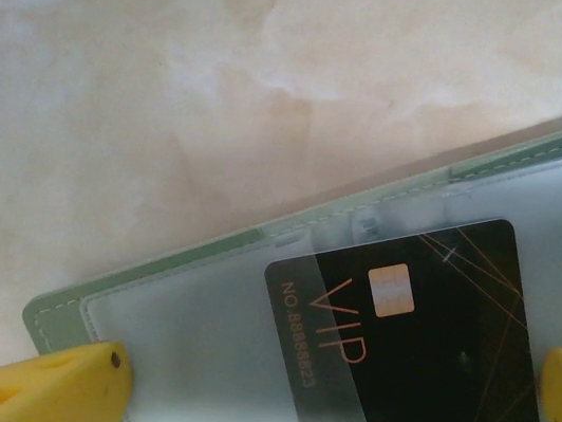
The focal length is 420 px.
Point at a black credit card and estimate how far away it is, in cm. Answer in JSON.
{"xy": [433, 348], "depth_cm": 9.1}
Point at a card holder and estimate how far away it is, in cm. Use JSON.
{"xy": [201, 258], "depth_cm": 9.3}
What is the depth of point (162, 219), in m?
0.10
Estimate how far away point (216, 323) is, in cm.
9.3
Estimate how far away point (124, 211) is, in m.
0.10
